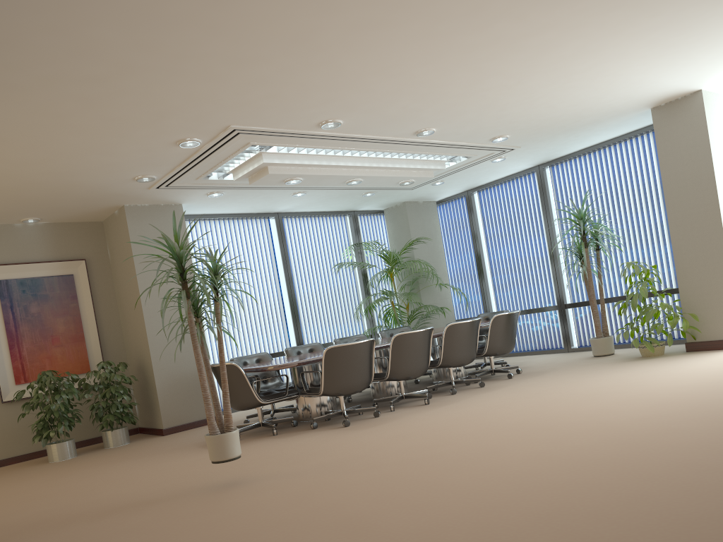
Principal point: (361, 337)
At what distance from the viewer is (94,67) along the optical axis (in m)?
4.22

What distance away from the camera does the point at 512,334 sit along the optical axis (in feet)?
26.6

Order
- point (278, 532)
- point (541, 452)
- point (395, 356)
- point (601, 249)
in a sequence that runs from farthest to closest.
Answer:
point (601, 249)
point (395, 356)
point (541, 452)
point (278, 532)

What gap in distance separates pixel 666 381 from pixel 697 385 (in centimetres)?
47

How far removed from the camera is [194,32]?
13.0 ft

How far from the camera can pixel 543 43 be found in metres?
5.09

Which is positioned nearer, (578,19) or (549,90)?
(578,19)

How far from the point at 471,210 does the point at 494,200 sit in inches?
18.2

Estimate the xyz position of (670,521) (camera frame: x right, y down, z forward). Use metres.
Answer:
(1.30, 0.78, 2.62)

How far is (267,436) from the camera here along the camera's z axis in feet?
21.8

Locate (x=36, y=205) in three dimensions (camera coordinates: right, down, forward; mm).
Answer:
(-3860, -1562, 7392)

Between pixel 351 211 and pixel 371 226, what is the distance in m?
0.62

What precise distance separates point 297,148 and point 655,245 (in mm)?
5273

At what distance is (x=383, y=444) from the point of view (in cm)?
522

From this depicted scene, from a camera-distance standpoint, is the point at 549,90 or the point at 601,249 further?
the point at 601,249

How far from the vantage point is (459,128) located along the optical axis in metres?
7.14

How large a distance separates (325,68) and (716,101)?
526cm

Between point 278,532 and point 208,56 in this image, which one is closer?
point 278,532

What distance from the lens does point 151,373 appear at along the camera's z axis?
26.8 ft

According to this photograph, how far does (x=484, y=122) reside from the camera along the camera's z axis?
7058 millimetres

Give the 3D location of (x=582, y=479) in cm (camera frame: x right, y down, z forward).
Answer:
(120, 77, 338)

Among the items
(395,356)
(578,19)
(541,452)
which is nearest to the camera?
(541,452)

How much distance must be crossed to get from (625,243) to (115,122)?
7.17 m
